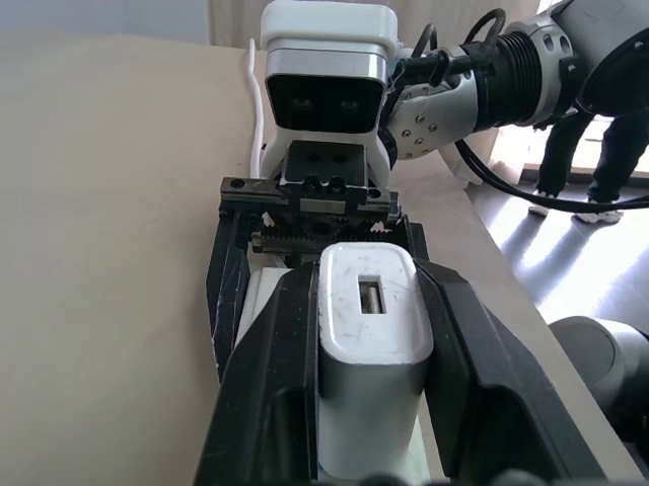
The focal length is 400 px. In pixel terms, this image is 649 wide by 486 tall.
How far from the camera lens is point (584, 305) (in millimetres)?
1217

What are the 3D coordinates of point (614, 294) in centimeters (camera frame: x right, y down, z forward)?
(93.4, 15.6, 127.0)

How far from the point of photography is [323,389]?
0.079m

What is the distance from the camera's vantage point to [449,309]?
74 mm

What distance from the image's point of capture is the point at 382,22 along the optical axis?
0.125 metres

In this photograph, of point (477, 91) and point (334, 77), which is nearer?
point (334, 77)

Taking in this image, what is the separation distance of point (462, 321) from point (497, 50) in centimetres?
22.8

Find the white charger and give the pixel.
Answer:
[371,343]

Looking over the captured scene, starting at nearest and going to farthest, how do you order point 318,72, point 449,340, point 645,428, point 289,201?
point 449,340, point 318,72, point 289,201, point 645,428

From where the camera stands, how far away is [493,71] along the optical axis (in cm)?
23.6

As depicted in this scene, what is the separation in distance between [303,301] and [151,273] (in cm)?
14.9

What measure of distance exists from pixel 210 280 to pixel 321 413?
3.19 inches

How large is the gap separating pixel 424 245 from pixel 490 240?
0.112 meters

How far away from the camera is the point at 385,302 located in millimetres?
83

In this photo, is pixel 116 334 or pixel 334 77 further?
pixel 116 334

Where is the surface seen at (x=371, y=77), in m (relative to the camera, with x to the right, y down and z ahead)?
(0.015, -0.054, 0.127)

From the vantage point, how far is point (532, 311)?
8.14 inches

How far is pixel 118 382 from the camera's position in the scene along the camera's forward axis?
0.510 ft
